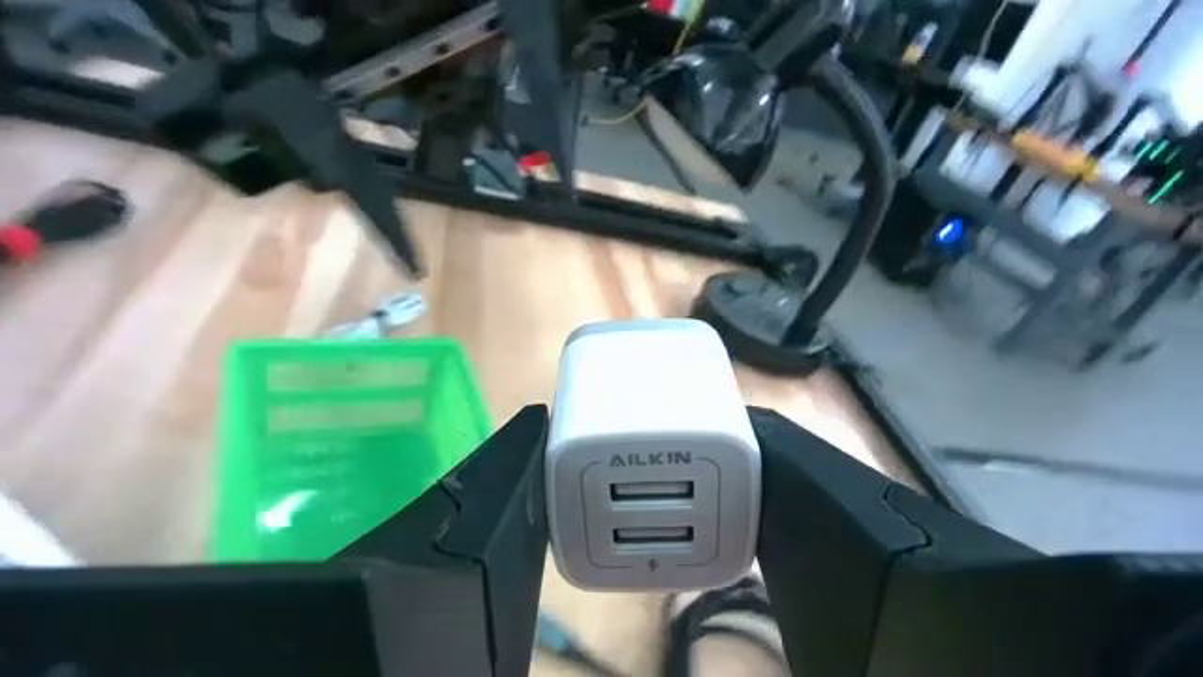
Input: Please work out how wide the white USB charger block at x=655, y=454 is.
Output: 30mm
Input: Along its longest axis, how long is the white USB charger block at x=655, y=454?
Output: 46mm
